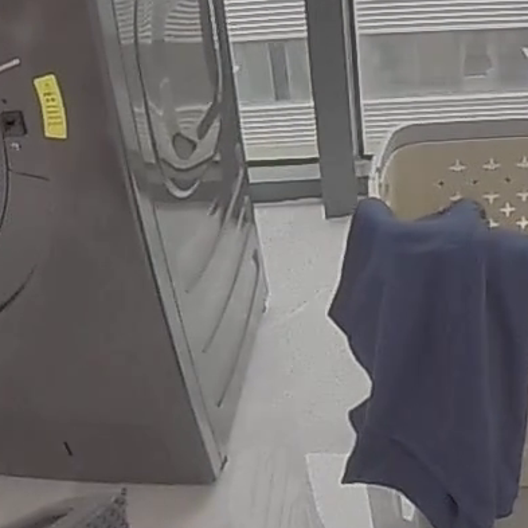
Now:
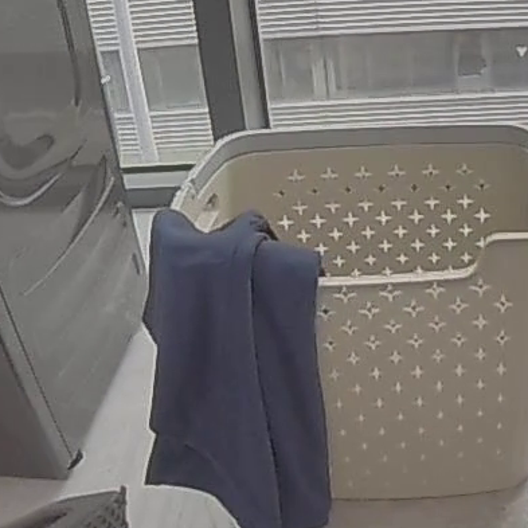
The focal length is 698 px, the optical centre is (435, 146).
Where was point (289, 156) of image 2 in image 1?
[453, 146]
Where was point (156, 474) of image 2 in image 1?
[355, 472]
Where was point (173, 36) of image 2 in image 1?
[268, 29]
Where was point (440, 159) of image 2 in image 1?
out of view
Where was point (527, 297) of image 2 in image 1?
out of view
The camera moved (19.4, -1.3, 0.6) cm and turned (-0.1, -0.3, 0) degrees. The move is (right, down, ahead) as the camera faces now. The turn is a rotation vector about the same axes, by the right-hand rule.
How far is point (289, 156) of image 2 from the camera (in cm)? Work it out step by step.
Match in image 1: (453, 146)
Lens distortion: small
Without the rotation = (453, 146) rotated by (0.1, 0.3, 0) degrees = (457, 145)
Shift in x = 457 − 289 = 168 px
Pixels from centre = 457 − 435 = 22 px
Depth = (focal length × move right − pixels from centre × move ahead) / shift = (698 × 19.4 − 22 × 0.6) / 168 = (13541.2 − 13.2) / 168 = 13528 / 168 = 80.5 cm
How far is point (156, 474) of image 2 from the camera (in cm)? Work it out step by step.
Match in image 1: (355, 472)
Lens distortion: too large to triangulate
Depth by eye ≈ 60.7 cm
